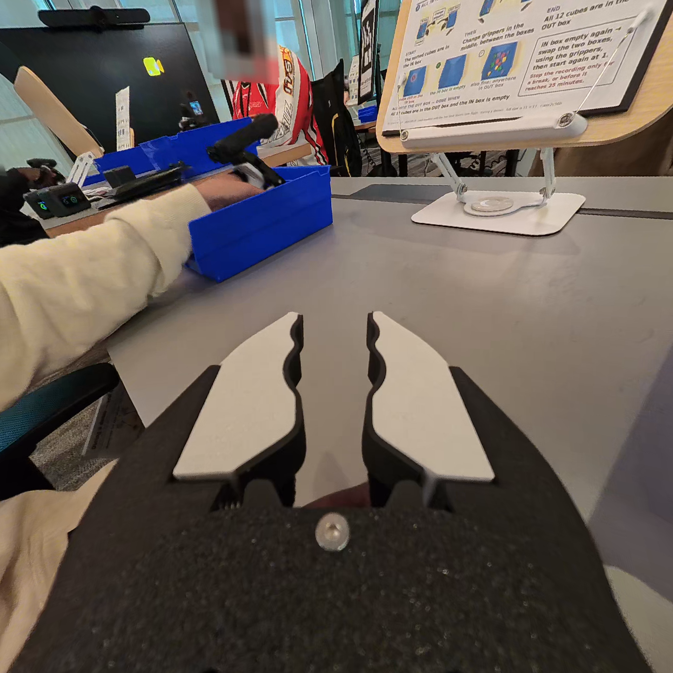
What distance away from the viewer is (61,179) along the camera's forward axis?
109.6cm

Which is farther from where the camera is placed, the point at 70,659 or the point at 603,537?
the point at 603,537

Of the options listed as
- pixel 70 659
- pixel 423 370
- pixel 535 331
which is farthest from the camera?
pixel 535 331

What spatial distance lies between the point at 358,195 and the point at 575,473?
69.7 centimetres

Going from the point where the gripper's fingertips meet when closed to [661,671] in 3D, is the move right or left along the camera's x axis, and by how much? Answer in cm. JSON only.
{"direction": "right", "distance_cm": 12.6}

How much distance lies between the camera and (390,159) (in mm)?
2824

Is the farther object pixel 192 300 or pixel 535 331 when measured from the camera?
pixel 192 300

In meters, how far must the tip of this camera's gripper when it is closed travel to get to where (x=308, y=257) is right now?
0.354

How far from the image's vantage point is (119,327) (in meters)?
0.410

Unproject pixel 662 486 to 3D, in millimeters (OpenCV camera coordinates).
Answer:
(176, 81, 152)

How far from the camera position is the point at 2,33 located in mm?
2262

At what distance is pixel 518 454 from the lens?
6.7cm

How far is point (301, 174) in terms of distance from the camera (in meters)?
0.578

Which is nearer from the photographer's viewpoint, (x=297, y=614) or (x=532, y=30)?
(x=297, y=614)

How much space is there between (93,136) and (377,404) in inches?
165.66

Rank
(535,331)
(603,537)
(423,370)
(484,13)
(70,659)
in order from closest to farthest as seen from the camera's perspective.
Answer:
1. (70,659)
2. (423,370)
3. (603,537)
4. (535,331)
5. (484,13)

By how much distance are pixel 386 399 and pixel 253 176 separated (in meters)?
0.519

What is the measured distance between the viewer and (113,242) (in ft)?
1.162

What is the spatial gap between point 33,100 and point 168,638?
151.9 cm

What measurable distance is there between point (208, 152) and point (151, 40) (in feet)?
13.275

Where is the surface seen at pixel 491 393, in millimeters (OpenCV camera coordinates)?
(118, 43, 215)

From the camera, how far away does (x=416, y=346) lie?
0.102 m

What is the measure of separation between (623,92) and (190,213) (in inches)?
19.50

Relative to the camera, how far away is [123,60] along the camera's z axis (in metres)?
2.793

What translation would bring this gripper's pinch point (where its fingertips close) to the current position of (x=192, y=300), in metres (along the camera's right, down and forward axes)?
(-0.221, -0.046, 0.291)

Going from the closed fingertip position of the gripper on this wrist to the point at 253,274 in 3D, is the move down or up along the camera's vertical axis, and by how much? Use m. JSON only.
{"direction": "up", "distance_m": 0.091}

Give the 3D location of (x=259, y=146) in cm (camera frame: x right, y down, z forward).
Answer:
(-29.7, -73.2, 108.9)
